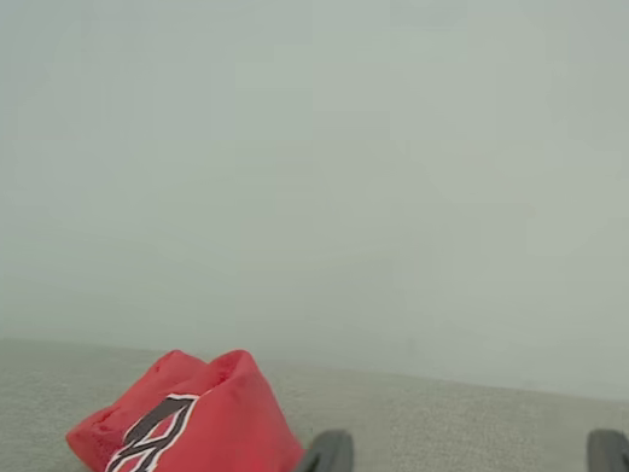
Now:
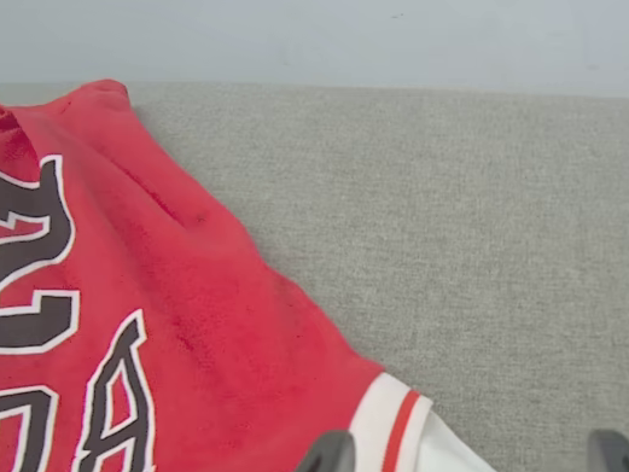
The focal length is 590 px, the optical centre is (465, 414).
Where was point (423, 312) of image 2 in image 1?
out of view
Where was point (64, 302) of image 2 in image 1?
out of view
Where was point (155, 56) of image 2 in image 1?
[313, 340]
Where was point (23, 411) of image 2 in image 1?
out of view
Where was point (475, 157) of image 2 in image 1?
hidden
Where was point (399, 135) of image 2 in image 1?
[550, 438]
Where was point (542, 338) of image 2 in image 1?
out of view
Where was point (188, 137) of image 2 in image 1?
[373, 424]
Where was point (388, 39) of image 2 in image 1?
[509, 345]
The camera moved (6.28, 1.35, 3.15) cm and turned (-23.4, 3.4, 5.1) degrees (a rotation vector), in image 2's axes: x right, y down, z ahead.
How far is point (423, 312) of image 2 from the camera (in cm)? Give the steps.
Match in image 1: out of view, so can't triangulate
Depth by eye ≈ 22.9 cm
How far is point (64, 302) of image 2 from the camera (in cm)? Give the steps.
Match in image 1: out of view, so can't triangulate
Depth by eye ≈ 20.5 cm
